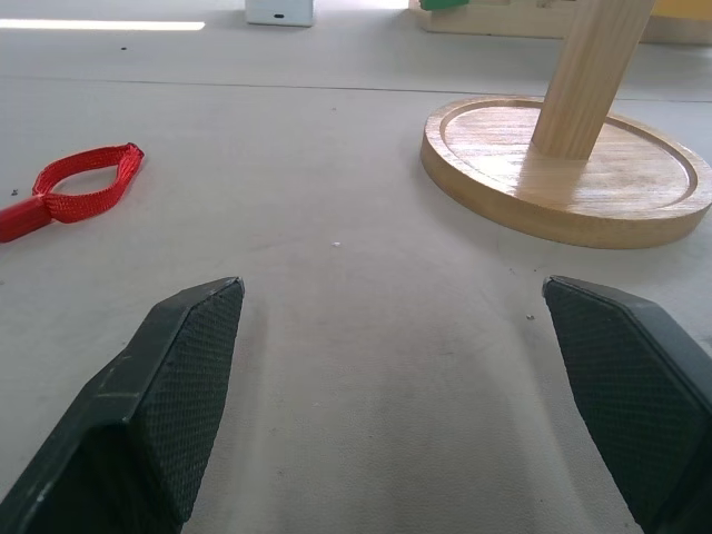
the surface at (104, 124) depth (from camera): 22.1 cm
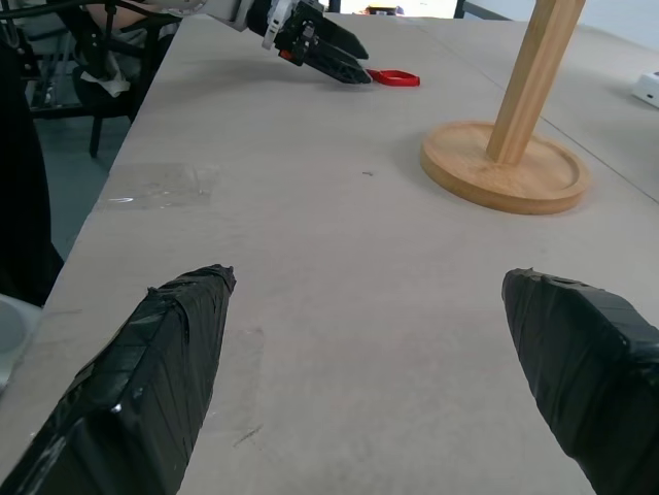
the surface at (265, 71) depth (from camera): 46.4 cm
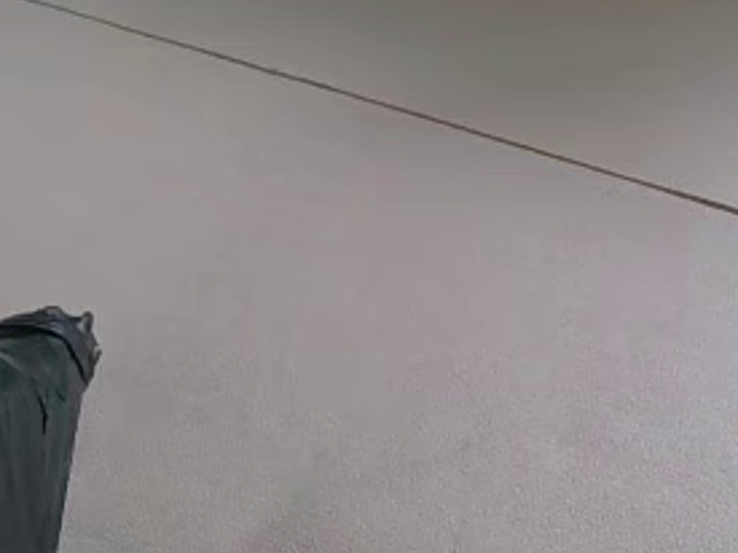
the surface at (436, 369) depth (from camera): 16.1 cm
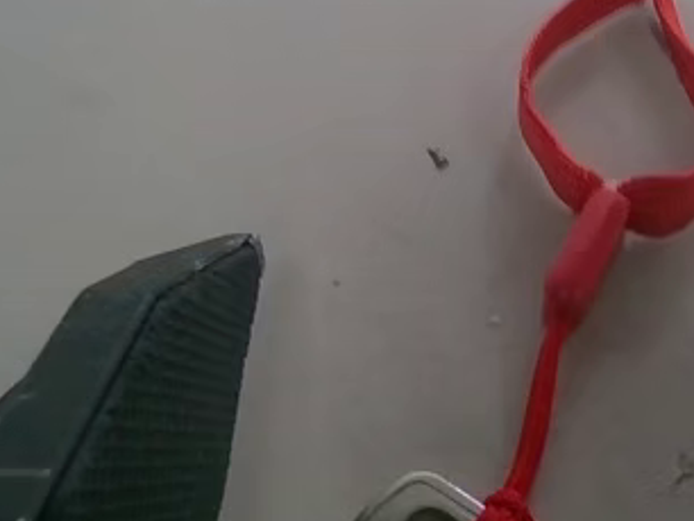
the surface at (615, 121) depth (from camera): 12.2 cm
